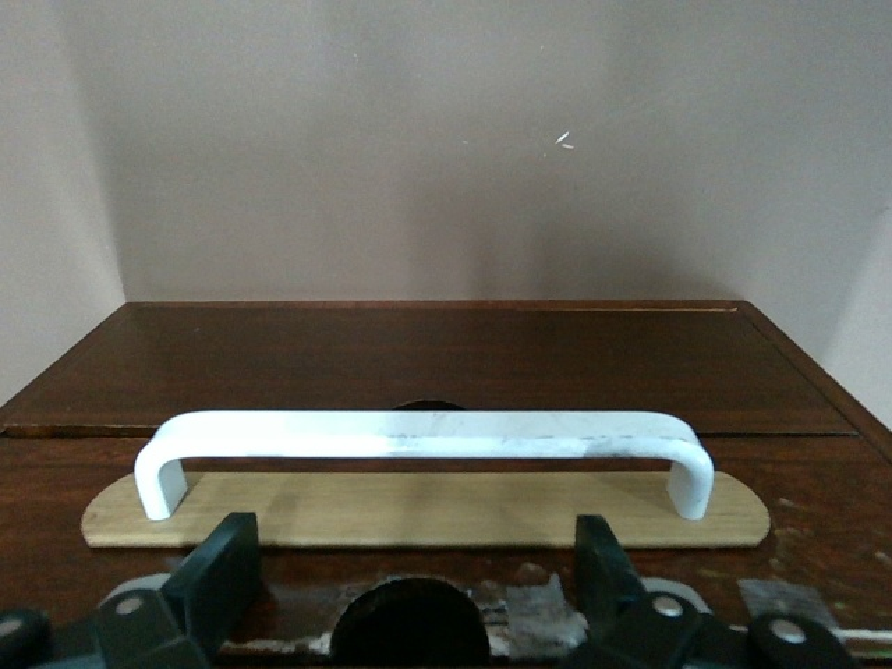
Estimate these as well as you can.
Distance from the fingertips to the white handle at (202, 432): 3 inches.
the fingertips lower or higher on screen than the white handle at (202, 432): Lower.
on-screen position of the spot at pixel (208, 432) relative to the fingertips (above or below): Above.
